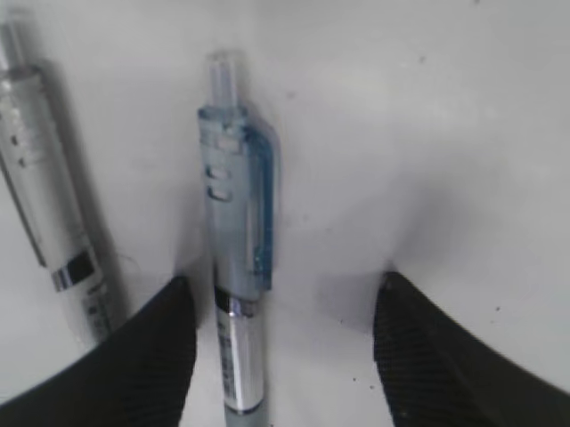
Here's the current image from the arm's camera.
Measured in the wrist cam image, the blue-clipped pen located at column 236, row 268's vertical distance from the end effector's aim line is 0.014 meters up.
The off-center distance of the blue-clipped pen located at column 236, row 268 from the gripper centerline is 0.011 meters left.
